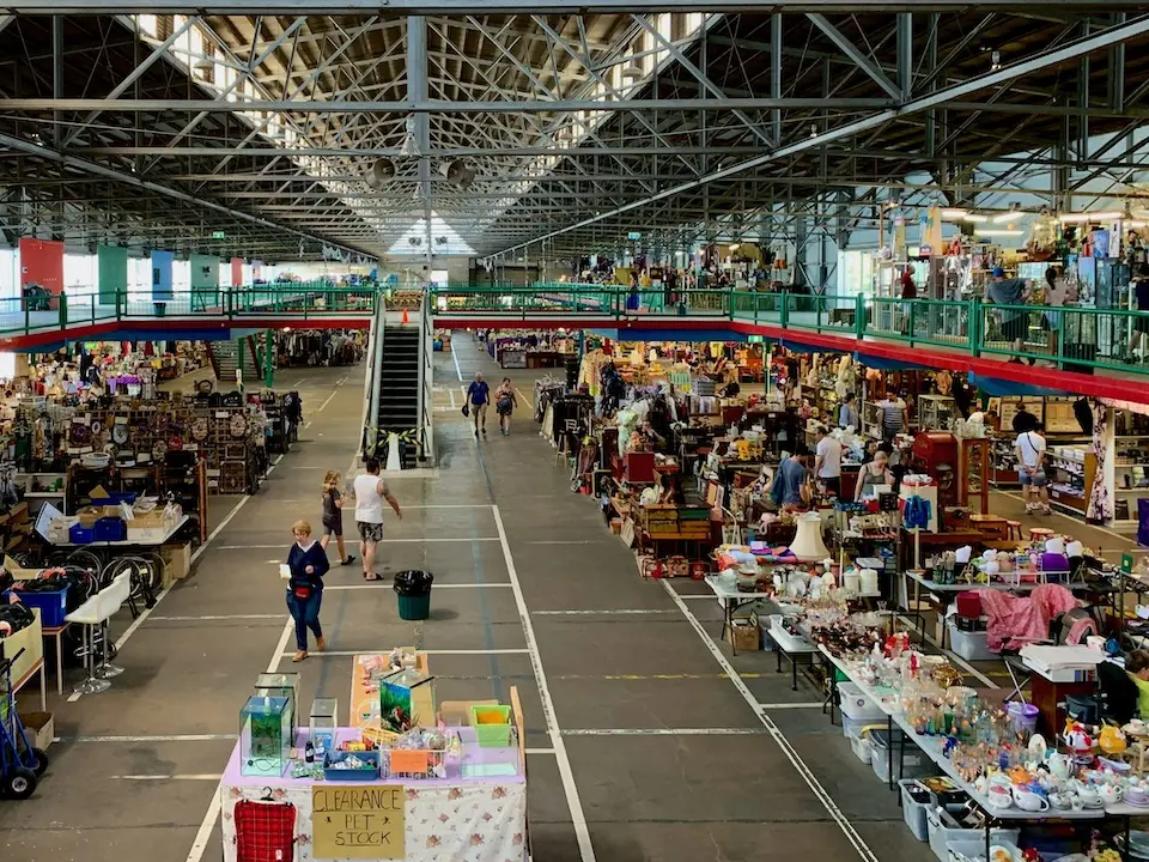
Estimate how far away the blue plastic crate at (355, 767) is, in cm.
685.9
